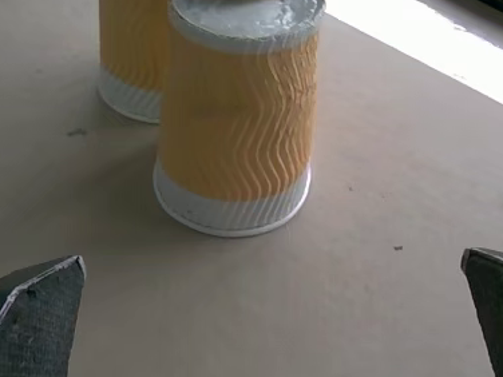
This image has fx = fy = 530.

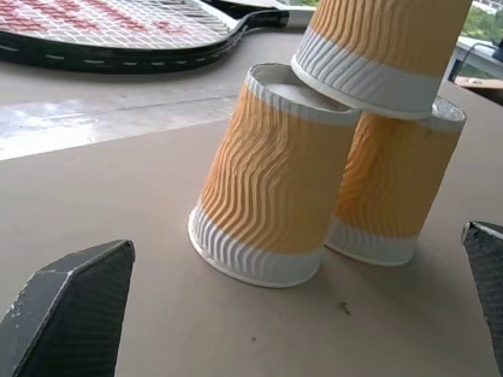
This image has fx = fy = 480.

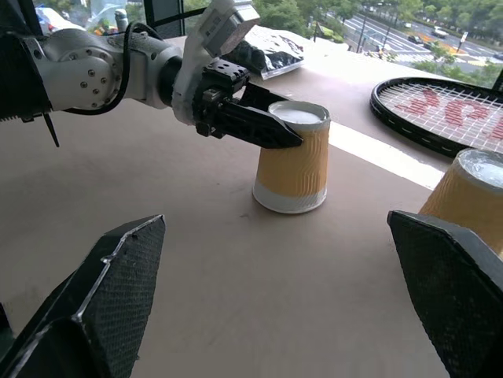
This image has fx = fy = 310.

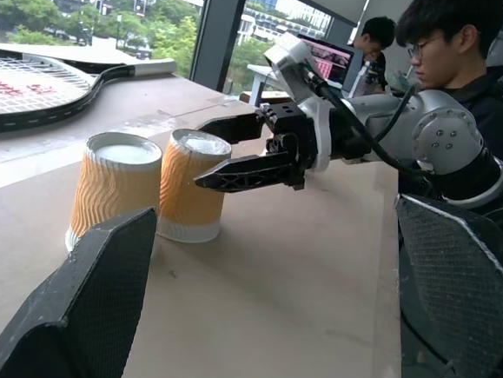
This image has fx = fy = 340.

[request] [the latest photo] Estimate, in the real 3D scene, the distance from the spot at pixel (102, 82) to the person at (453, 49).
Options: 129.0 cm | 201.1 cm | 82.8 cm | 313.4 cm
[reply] 82.8 cm
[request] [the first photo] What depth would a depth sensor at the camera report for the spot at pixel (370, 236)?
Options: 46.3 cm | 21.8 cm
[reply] 21.8 cm
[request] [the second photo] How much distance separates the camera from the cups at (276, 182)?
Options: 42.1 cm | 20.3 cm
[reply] 20.3 cm
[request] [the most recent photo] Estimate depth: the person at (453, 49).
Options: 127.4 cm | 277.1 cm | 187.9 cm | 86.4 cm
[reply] 86.4 cm
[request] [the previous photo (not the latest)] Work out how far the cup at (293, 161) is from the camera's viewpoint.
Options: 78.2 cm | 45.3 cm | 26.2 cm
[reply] 26.2 cm
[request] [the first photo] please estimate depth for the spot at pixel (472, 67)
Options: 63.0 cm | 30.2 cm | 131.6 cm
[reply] 30.2 cm
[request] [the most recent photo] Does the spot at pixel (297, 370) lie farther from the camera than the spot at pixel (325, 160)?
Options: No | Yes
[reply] No
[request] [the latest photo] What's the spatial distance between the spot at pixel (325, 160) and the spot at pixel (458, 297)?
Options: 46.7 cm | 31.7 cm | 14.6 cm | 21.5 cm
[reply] 21.5 cm
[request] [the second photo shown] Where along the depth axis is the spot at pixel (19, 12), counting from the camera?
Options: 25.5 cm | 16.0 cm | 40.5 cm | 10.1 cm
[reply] 40.5 cm
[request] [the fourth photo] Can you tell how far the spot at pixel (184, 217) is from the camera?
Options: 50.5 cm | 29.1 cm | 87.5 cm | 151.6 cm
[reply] 29.1 cm
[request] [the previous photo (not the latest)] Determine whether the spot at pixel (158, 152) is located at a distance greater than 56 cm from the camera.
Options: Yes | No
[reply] No
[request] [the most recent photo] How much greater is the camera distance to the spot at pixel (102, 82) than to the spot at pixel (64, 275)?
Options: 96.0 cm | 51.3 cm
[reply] 51.3 cm
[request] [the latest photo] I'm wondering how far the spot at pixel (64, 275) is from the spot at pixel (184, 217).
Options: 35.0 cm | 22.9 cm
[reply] 22.9 cm
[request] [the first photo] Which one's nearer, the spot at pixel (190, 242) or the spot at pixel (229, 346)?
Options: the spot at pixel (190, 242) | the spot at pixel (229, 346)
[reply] the spot at pixel (229, 346)
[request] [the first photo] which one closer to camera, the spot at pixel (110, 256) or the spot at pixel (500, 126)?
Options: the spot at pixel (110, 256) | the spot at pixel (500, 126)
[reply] the spot at pixel (110, 256)
